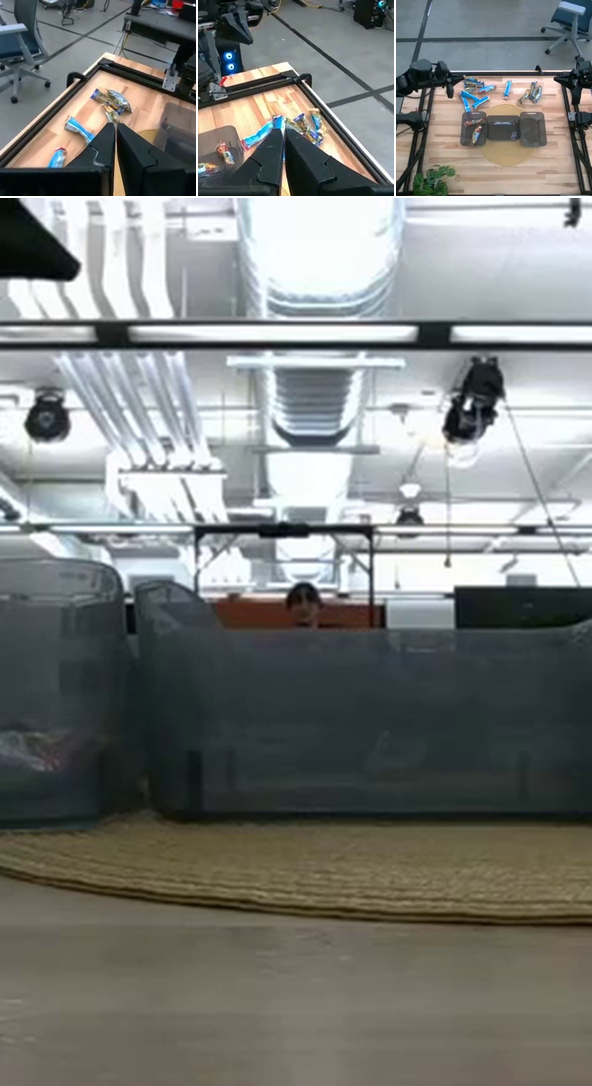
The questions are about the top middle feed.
- point 294,111 range from camera: 80.1 cm.
- the mixed bars near 305,125 camera range: 71.1 cm.
- camera range to point 216,182: 52.1 cm.
